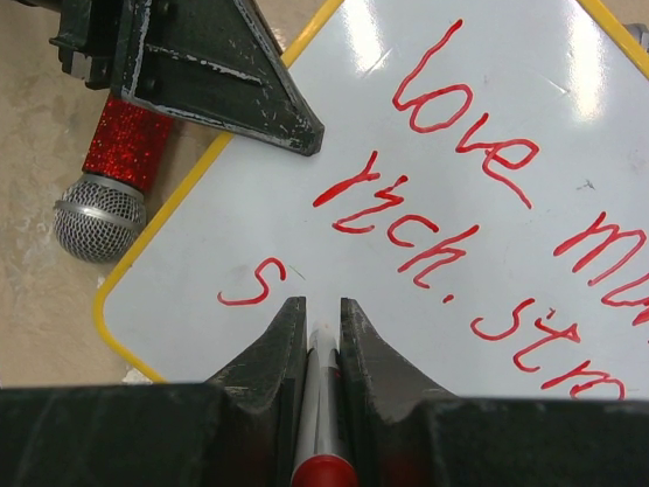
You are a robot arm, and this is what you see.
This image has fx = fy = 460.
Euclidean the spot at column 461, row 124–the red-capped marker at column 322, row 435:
14.5 cm
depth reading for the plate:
not visible
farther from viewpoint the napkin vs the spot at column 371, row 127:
no napkin in this image
